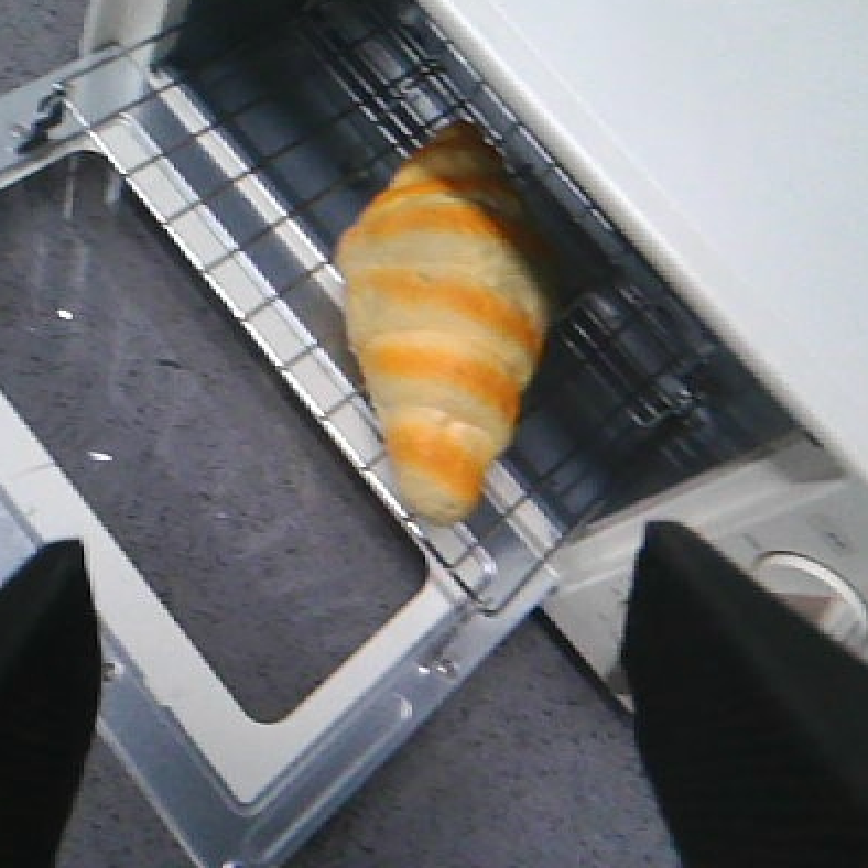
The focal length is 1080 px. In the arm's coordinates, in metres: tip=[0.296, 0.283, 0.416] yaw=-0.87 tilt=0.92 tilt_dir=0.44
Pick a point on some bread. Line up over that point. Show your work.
Bread: pixel (437, 318)
Where the gripper would land: (92, 841)
Offset right in the picture ≈ 0.083 m
Offset up in the picture ≈ 0.145 m
Picture right, in the arm's axes = (cos(yaw), sin(yaw)) = (cos(-0.87), sin(-0.87)) = (0.645, -0.764)
Picture up, in the arm's axes = (-sin(yaw), cos(yaw)) = (0.764, 0.645)
Move = offset right · picture right + offset up · picture up = 0.083 · (0.645, -0.764) + 0.145 · (0.764, 0.645) = (0.164, 0.030) m
Goal = tip + move = (0.296, 0.283) + (0.164, 0.030) = (0.460, 0.313) m
Distance to move = √(0.164² + 0.030²) = 0.167 m
Lined up to begin with (within 0.02 m)? 0.167 ≥ 0.02, so no
